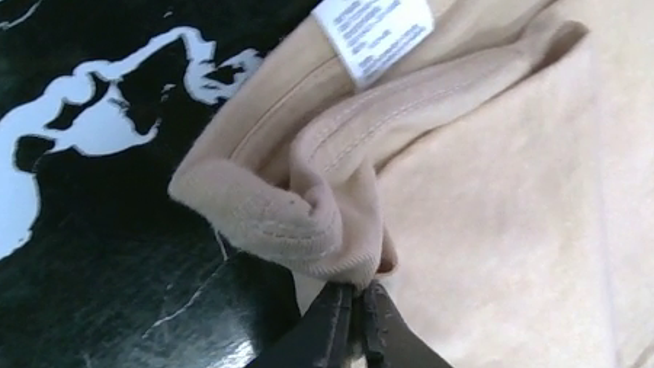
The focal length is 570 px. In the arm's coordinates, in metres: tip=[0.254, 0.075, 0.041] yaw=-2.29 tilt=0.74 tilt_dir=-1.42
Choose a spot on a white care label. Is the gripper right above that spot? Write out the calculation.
White care label: pixel (374, 18)
Going straight down, the gripper lands at: (308, 258)
Offset right in the picture ~ 0.017 m
Offset up in the picture ~ 0.069 m
Picture right, in the arm's axes = (cos(yaw), sin(yaw)) = (cos(-2.29), sin(-2.29)) = (-0.659, -0.752)
Picture up, in the arm's axes = (-sin(yaw), cos(yaw)) = (0.752, -0.659)
Move = offset right * picture right + offset up * picture up = 0.017 * (-0.659, -0.752) + 0.069 * (0.752, -0.659) = (0.041, -0.058) m
Goal = tip + move = (0.254, 0.075) + (0.041, -0.058) = (0.295, 0.017) m
Length of the move = sqrt(0.041**2 + (-0.058)**2) = 0.071 m
Lined up (within 0.02 m)? 0.071 >= 0.02, so no
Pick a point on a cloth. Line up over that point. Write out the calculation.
Cloth: pixel (542, 181)
Going straight down, the gripper lands at: (308, 258)
Offset right in the picture ~ 0.080 m
Offset up in the picture ~ 0.018 m
Picture right, in the arm's axes = (cos(yaw), sin(yaw)) = (cos(-2.29), sin(-2.29)) = (-0.659, -0.752)
Picture up, in the arm's axes = (-sin(yaw), cos(yaw)) = (0.752, -0.659)
Move = offset right * picture right + offset up * picture up = 0.080 * (-0.659, -0.752) + 0.018 * (0.752, -0.659) = (-0.039, -0.072) m
Goal = tip + move = (0.254, 0.075) + (-0.039, -0.072) = (0.215, 0.003) m
Length of the move = sqrt((-0.039)**2 + (-0.072)**2) = 0.082 m
Lined up already (within 0.02 m)? 0.082 >= 0.02, so no
